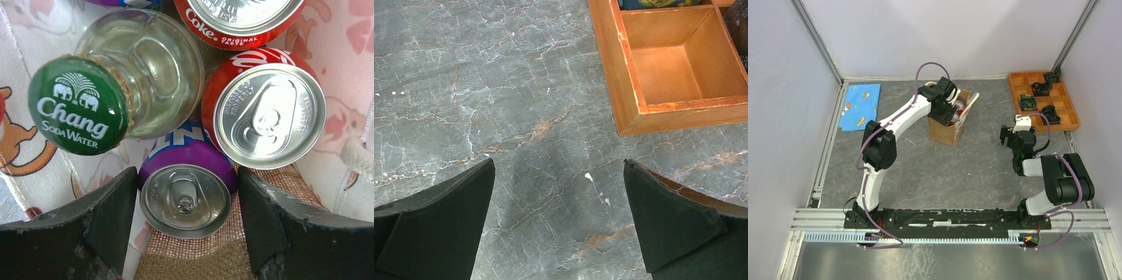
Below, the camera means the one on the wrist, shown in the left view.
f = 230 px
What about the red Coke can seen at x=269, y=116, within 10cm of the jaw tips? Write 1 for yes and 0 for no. 1
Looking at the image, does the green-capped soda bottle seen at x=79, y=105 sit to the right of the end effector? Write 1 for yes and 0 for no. 0
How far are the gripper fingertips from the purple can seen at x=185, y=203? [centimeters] That's about 2.9cm.
